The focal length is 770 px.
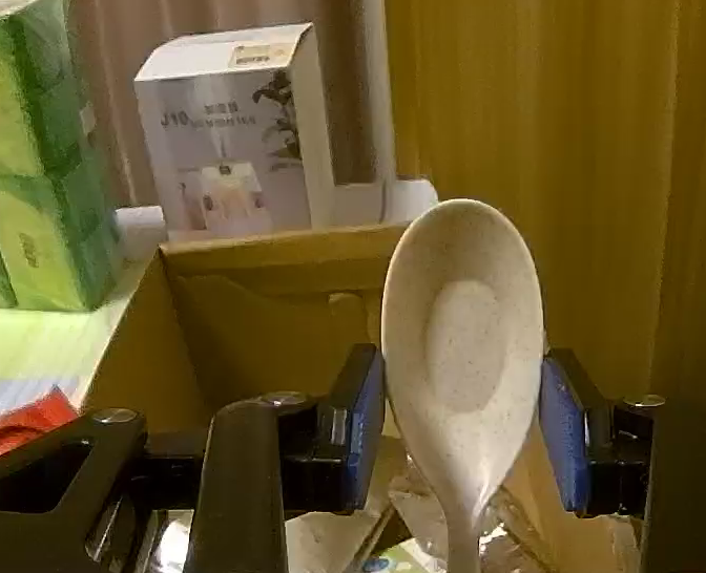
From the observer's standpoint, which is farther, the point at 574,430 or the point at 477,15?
the point at 477,15

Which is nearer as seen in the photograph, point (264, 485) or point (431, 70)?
point (264, 485)

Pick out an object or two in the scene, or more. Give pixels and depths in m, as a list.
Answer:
- speckled white spoon (464, 324): 0.150 m

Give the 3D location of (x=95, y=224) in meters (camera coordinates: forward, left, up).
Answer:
(0.652, 0.222, 0.048)

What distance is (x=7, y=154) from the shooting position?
581mm

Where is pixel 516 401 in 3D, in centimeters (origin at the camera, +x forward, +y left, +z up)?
(14.0, -2.9, -2.1)

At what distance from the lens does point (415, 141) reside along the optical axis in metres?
0.79

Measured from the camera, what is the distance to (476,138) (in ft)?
2.58

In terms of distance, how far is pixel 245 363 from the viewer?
0.51 metres

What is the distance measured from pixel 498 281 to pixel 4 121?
0.53 meters

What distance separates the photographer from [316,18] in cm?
149.0

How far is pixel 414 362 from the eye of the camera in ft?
0.49

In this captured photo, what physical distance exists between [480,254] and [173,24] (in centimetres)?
149.8

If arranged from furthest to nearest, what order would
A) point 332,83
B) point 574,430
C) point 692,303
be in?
point 332,83 → point 692,303 → point 574,430

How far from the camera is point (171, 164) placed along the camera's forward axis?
64.4 centimetres

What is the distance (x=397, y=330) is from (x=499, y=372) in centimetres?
2.1

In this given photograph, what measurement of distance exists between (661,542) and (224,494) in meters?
0.04

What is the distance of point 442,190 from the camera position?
0.81 metres
